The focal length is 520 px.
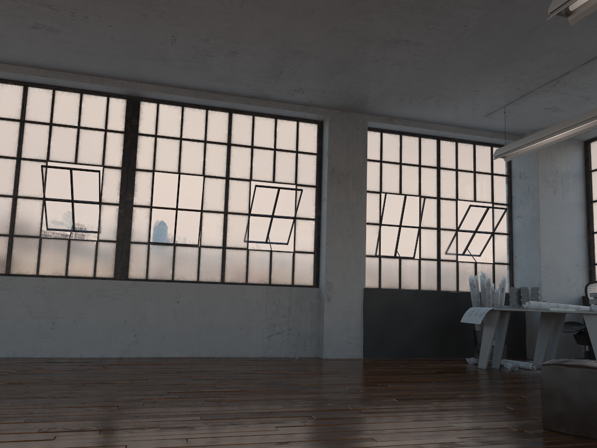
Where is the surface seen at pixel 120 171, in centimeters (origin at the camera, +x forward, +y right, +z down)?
(630, -217, -82)

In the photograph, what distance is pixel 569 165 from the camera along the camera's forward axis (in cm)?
750

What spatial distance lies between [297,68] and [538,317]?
4.69 metres

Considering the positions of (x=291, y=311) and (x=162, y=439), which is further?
(x=291, y=311)

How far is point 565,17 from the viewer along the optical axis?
338 cm

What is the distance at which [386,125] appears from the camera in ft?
23.5

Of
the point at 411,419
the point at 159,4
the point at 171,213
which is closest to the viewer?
the point at 411,419

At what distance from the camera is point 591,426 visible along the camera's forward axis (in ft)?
9.43

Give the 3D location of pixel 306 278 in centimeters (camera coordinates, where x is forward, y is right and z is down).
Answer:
(682, 10, 53)

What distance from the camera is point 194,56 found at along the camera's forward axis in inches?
217

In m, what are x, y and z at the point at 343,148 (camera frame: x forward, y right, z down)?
(6.89, 0.59, -1.20)

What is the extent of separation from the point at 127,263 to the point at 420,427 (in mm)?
4275

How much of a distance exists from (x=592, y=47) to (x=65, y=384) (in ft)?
18.7

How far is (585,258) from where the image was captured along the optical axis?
7.40 meters

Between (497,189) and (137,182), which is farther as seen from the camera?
(497,189)

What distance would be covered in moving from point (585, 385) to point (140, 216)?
503 centimetres

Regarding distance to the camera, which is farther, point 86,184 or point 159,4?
point 86,184

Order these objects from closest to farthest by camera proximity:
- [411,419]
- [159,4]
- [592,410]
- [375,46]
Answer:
[592,410], [411,419], [159,4], [375,46]

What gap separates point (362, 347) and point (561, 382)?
12.4 ft

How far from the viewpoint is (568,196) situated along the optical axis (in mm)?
7430

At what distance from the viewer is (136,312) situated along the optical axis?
6.11 meters

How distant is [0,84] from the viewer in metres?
6.03

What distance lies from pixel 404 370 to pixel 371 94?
3.31 meters
